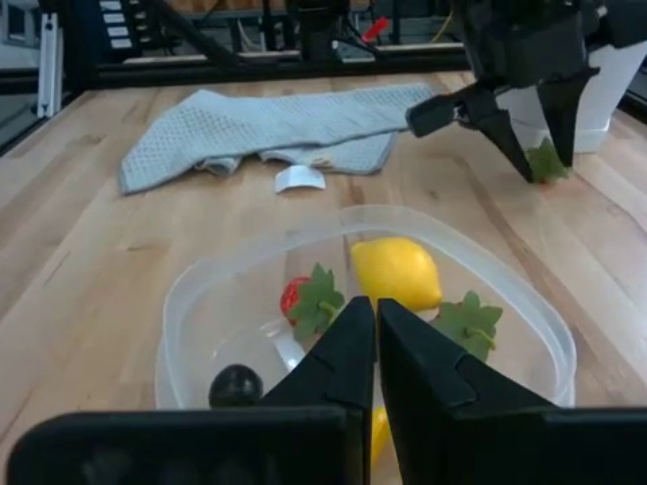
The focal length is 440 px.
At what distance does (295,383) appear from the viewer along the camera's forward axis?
6.6 centimetres

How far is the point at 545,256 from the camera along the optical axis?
0.309 meters

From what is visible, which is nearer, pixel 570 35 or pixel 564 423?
pixel 564 423

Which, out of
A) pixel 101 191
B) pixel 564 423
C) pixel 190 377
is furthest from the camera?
pixel 101 191

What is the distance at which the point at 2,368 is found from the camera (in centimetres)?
25.5

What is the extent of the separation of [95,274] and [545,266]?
1.042 feet

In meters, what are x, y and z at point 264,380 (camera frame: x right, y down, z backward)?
(-0.031, 0.074, -0.237)

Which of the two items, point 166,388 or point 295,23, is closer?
point 166,388

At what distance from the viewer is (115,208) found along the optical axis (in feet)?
1.287

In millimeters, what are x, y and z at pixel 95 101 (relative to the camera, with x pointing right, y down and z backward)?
(-321, -198, -629)

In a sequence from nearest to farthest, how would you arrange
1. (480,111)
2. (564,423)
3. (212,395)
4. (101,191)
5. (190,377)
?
(564,423) → (212,395) → (190,377) → (480,111) → (101,191)

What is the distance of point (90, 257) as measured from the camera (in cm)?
33.5

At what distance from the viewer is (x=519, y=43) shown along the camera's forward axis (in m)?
0.263

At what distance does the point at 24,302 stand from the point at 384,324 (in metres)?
0.298

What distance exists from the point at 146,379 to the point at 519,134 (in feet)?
1.328

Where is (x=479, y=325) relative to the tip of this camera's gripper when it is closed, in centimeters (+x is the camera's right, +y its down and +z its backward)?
(5.9, 2.1, -9.8)

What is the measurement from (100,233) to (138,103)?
328 millimetres

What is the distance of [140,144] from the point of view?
0.456 m

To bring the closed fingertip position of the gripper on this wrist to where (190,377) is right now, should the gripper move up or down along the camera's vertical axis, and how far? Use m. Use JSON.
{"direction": "down", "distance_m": 0.055}

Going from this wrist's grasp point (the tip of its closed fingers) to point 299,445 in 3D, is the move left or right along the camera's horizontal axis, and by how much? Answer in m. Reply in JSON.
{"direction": "left", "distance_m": 0.017}

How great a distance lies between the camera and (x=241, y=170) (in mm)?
437

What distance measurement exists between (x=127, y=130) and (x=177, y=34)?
0.716 ft

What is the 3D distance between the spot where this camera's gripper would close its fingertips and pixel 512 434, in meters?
0.070

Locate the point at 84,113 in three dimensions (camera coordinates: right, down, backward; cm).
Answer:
(-31.4, -17.0, -58.9)

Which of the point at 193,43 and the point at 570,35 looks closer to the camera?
the point at 570,35

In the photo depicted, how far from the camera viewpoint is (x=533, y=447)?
3.6cm

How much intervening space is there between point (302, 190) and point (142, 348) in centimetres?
19.7
